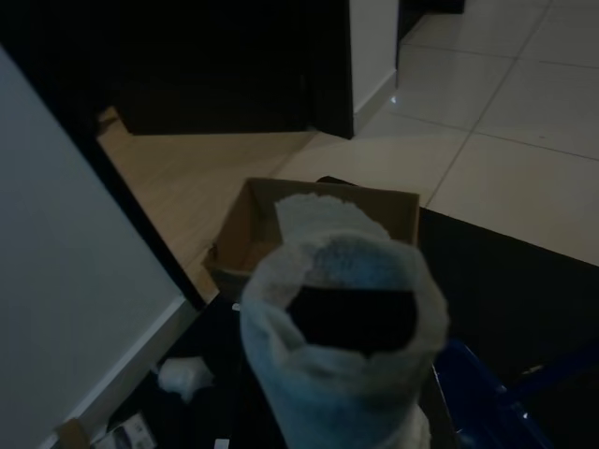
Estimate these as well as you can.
Measure the straight-line distance from the spot at column 157, row 242 to the spot at column 24, row 166. [cm] Number only. 28.7
How far is the spot at column 157, row 242 from where the picture was taken in cm? Number only. 74.7
In this picture, how far from the camera is the spot at column 24, row 166 in cm? Number only. 49.7
The spot at column 390, row 399 to the spot at column 33, row 321, how far in cm? Number only. 67.5
Who's farther from the camera here, the spot at column 33, row 321 or the spot at column 118, row 273? spot at column 118, row 273
Checking: how far is the spot at column 435, row 154 from the spot at column 118, row 273 in cm? Number only. 108.8
Can you tell me which is farther away, the spot at column 51, row 427 or the spot at column 435, row 154? spot at column 435, row 154
How far does the spot at column 390, row 399 lie from the point of view of this shot in cm? Number only. 9.7
